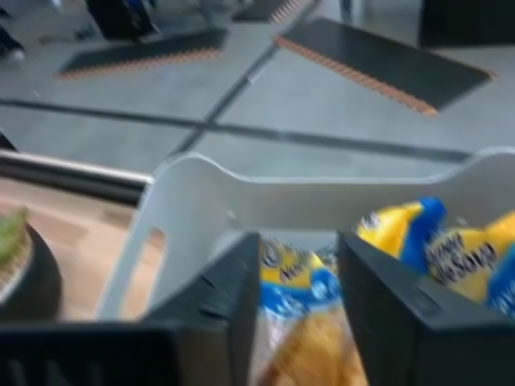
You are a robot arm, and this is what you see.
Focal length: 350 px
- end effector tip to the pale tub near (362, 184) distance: 100 mm
